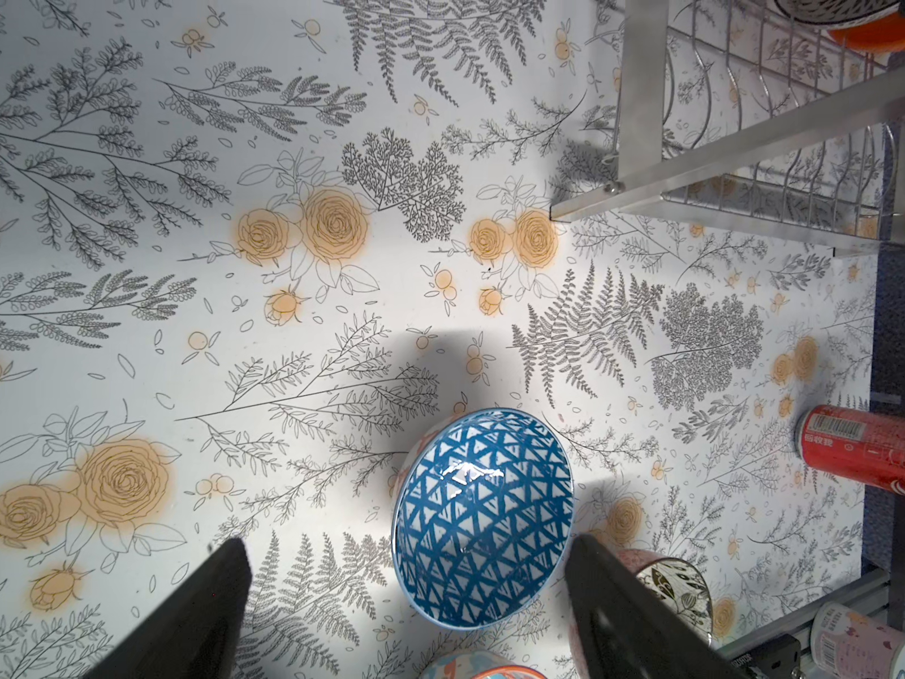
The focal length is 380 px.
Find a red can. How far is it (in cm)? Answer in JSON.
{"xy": [834, 434], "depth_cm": 37.5}
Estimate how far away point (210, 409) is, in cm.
21.2
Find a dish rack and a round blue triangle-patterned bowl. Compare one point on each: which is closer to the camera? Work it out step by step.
Dish rack: pixel (766, 149), depth ≈ 16.5 cm
Round blue triangle-patterned bowl: pixel (483, 505), depth ≈ 26.2 cm
Compare the depths: 16.5 < 26.2
Closer: dish rack
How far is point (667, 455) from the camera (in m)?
0.342
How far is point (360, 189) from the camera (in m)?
0.234
